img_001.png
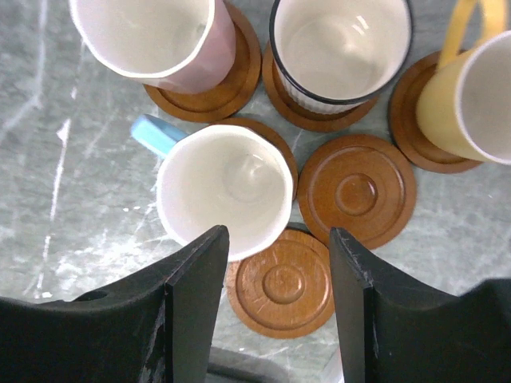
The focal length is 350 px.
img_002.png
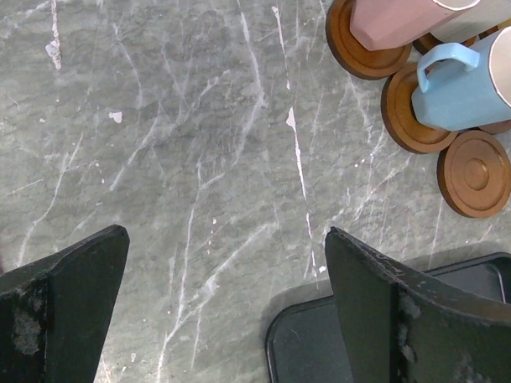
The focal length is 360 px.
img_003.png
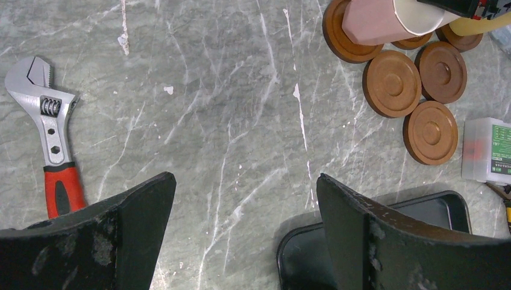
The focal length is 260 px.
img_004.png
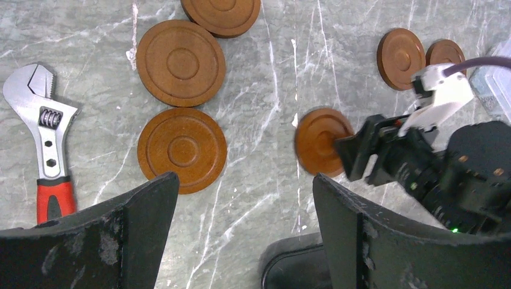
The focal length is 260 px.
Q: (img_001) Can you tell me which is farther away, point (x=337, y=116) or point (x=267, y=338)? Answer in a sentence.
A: When point (x=337, y=116) and point (x=267, y=338) are compared by camera distance, the farther is point (x=267, y=338).
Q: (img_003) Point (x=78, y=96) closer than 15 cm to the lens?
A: No
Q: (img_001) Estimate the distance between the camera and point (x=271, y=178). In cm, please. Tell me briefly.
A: Measured from the camera, point (x=271, y=178) is 31 cm away.
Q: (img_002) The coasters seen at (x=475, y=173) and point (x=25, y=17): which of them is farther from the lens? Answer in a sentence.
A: Between the coasters seen at (x=475, y=173) and point (x=25, y=17), the greater distance from the camera belongs to the coasters seen at (x=475, y=173).
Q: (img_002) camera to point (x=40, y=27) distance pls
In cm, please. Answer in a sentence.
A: Seen from the camera, point (x=40, y=27) lies at a depth of 32 cm.
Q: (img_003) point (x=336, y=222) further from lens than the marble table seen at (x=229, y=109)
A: No
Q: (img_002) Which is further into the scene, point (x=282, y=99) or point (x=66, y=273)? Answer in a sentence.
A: Of point (x=282, y=99) and point (x=66, y=273), the one farther from the camera is point (x=282, y=99).
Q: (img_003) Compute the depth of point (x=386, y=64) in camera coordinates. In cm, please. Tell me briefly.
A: From the lens, point (x=386, y=64) is about 42 cm away.
